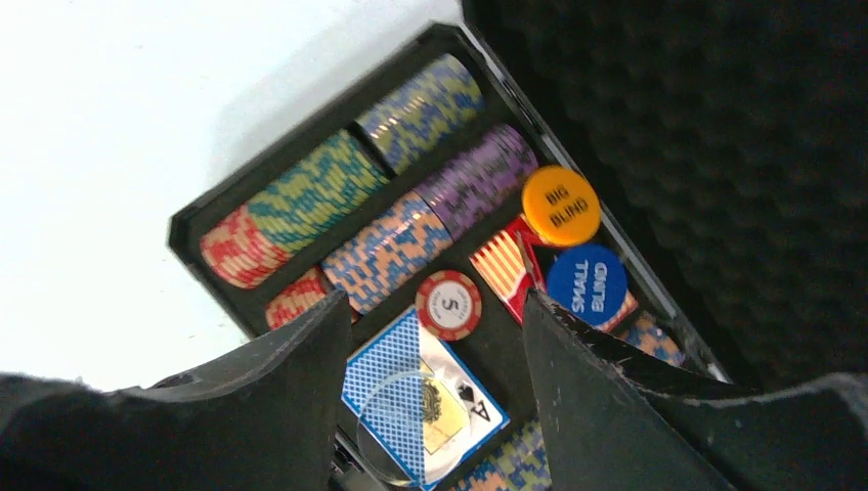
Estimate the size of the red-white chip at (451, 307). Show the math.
Real size ~ 4.0 cm
Endpoints: (425, 281), (473, 329)
Size in the image = sqrt((473 - 425)**2 + (329 - 281)**2) = 68 px
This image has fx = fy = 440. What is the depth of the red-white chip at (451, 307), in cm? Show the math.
Distance = focal length * real size / size in the image = 440 * 4.0 / 68 = 25.9 cm
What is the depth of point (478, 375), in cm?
26.7
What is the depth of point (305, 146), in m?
0.250
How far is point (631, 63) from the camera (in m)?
0.216
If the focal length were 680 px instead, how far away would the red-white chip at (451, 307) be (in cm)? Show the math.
Distance = focal length * real size / size in the image = 680 * 4.0 / 68 = 40.0 cm
